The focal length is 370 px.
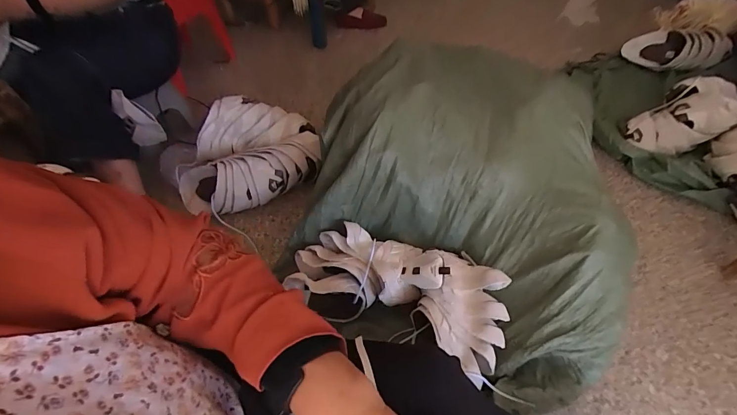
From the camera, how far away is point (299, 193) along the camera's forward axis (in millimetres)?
1056

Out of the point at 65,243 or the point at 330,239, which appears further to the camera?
the point at 330,239

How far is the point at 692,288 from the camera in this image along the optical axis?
2.881 ft

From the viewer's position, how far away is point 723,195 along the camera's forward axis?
981 mm

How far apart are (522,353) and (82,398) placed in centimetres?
68.1

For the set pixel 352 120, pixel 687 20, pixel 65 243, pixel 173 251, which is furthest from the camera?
pixel 687 20

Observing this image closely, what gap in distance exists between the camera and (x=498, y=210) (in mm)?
801

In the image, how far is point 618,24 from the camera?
1473mm

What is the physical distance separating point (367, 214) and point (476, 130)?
0.988 feet

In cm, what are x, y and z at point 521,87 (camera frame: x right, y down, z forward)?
(33.2, -26.1, 80.5)

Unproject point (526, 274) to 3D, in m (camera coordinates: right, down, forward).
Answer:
(0.320, 0.136, 0.751)

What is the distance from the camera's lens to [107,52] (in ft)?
2.855

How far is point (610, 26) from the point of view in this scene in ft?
4.870

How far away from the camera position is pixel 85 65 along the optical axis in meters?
0.859

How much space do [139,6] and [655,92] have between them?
5.448 ft

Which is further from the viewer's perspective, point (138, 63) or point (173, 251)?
point (138, 63)

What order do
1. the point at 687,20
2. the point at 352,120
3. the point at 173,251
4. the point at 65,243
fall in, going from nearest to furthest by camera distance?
the point at 65,243, the point at 173,251, the point at 352,120, the point at 687,20

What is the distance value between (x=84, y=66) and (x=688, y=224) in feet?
5.162

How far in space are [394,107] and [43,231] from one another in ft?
2.151

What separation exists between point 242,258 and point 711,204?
1.248 metres

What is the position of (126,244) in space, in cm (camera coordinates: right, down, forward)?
(-17.0, 2.6, 26.0)

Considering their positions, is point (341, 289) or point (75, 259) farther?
point (341, 289)

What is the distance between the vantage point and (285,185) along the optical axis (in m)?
1.004
